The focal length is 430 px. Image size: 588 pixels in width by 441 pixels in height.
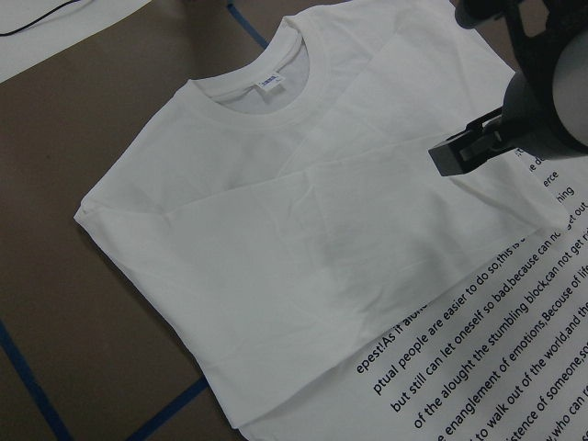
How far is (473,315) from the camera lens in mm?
417

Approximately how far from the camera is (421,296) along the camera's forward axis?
41.8 cm

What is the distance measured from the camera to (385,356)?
39.6 cm

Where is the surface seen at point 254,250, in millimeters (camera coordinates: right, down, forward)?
(-40, 27, 424)

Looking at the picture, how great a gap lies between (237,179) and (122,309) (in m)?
0.17

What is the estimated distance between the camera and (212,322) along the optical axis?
395mm

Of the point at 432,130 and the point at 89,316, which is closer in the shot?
the point at 89,316

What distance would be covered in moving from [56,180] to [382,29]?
1.389 ft

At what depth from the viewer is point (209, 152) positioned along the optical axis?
0.46m

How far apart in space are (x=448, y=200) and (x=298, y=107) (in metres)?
0.20

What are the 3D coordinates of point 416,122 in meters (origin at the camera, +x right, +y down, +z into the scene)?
(0.141, -0.116, 0.494)

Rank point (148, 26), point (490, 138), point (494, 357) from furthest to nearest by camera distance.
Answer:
1. point (148, 26)
2. point (494, 357)
3. point (490, 138)

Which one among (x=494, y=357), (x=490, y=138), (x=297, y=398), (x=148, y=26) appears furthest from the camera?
(x=148, y=26)

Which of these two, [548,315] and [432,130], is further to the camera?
[432,130]

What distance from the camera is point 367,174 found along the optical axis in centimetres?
46.4

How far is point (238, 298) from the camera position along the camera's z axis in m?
0.41

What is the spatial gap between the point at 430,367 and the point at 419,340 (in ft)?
0.09

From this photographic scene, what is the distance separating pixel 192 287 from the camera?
1.335ft

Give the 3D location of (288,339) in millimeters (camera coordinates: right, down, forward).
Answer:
(-5, 107, 393)

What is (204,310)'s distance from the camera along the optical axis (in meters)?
0.40

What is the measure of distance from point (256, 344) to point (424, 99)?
34.0 cm

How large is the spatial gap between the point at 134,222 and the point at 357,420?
11.05 inches

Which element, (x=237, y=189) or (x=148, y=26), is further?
(x=148, y=26)
